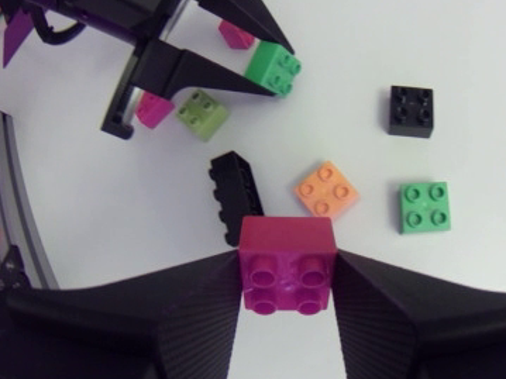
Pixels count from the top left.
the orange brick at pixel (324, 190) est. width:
1.2 inches
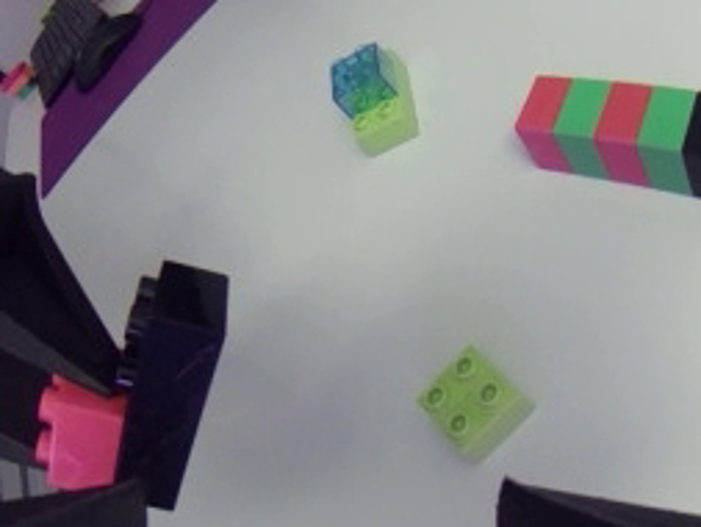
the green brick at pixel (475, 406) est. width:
1.4 inches
